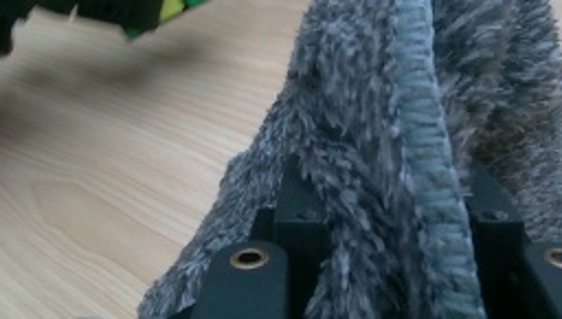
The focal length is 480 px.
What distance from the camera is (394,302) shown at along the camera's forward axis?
2.82 inches

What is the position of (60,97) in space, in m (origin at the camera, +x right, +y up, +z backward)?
(-0.136, 0.039, -0.316)

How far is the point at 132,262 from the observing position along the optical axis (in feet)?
0.69

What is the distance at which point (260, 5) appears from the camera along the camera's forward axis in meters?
0.34

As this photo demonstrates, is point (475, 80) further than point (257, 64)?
No

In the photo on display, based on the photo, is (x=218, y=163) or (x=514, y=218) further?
(x=218, y=163)

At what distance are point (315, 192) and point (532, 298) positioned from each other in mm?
39

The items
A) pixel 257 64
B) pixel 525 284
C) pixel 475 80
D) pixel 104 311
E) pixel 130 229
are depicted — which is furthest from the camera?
pixel 257 64

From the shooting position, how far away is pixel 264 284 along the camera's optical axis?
6.7 cm

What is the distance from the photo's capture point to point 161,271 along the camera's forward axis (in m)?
0.20

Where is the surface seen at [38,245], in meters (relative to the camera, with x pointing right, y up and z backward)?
(-0.109, -0.039, -0.232)

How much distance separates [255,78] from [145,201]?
9.6cm

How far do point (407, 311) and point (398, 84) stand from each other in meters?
0.04

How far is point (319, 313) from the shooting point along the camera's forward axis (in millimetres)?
74

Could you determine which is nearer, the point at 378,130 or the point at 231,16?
the point at 378,130

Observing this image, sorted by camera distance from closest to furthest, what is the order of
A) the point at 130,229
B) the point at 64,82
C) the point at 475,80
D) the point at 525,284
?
the point at 525,284
the point at 475,80
the point at 130,229
the point at 64,82

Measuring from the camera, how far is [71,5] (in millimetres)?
231

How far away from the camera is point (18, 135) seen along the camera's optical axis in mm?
297

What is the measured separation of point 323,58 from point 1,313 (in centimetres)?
19.0

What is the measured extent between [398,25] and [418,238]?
3.6 cm

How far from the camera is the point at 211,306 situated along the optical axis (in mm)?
63

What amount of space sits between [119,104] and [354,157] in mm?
241

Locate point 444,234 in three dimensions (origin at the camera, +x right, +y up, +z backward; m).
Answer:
(0.024, -0.011, -0.067)
